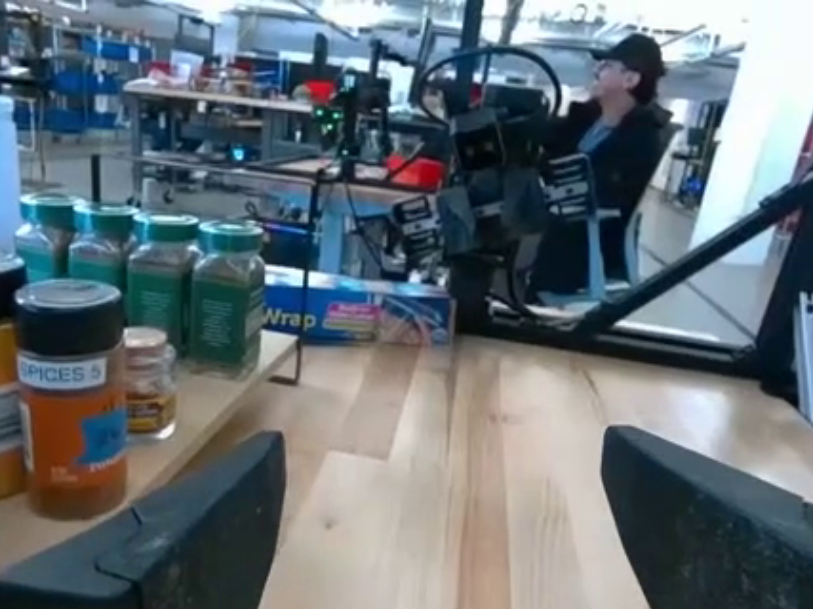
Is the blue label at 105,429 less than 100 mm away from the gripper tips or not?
nope

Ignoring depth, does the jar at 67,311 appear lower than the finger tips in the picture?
nope

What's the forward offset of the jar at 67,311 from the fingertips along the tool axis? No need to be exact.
about 0.15 m

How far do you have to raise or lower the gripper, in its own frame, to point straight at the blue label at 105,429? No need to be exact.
0.08 m down

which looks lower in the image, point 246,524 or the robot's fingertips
point 246,524

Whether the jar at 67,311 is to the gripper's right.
nope

